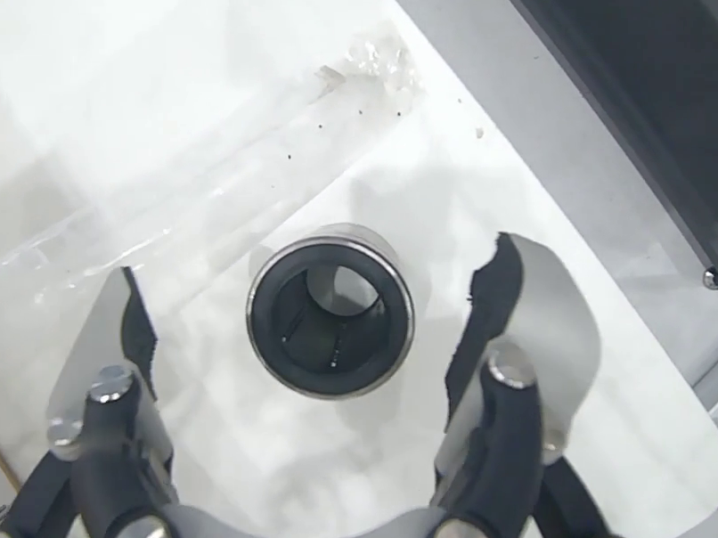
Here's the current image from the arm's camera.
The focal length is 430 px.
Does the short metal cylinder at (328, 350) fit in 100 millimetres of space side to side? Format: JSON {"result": true}
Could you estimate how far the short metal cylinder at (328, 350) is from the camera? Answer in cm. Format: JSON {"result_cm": 14.8}
